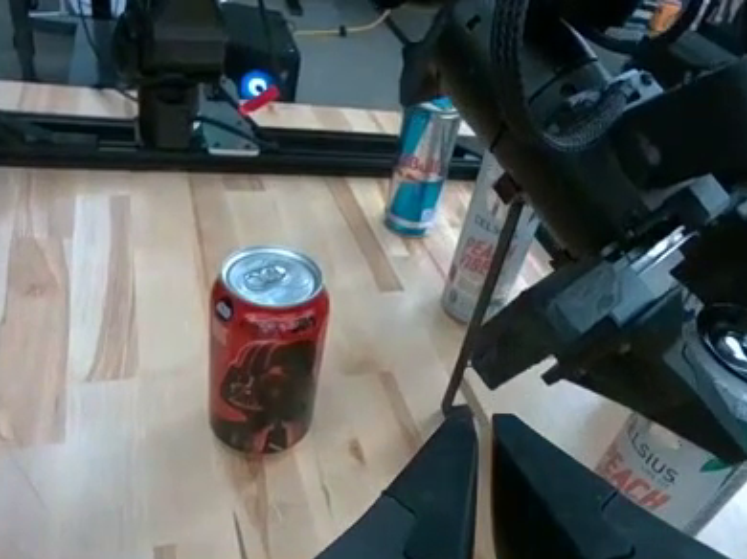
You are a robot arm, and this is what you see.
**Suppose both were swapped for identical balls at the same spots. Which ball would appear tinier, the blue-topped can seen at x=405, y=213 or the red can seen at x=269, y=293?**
the blue-topped can

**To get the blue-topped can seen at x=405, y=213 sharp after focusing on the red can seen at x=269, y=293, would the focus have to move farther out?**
yes

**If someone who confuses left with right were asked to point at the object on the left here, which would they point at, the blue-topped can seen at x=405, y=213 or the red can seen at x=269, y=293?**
the blue-topped can

